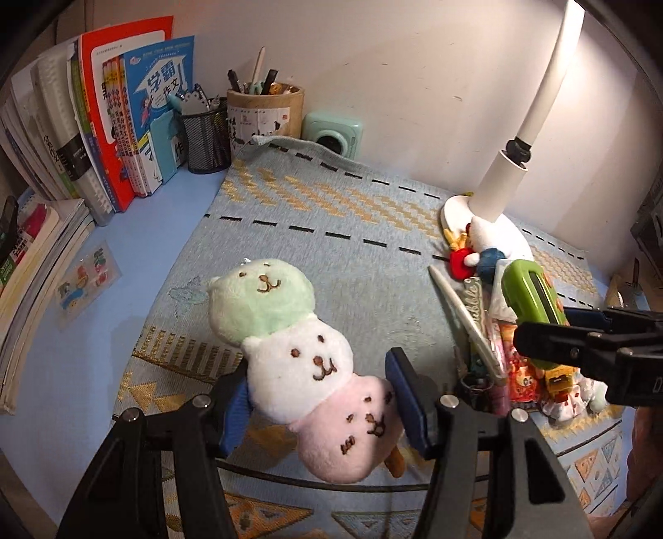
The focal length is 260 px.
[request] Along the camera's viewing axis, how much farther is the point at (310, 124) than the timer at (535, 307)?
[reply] around 172 millimetres
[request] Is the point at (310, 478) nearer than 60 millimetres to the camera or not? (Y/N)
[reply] N
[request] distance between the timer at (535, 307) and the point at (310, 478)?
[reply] around 182 millimetres
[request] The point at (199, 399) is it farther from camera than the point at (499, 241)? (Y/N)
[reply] N
